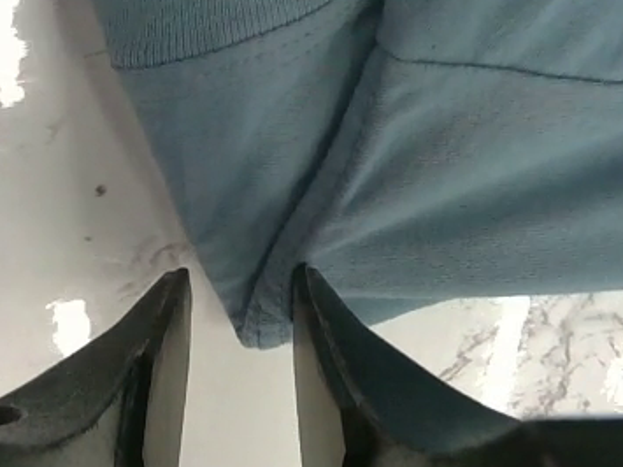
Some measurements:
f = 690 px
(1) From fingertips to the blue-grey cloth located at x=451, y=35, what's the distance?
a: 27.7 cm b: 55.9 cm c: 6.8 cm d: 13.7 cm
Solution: c
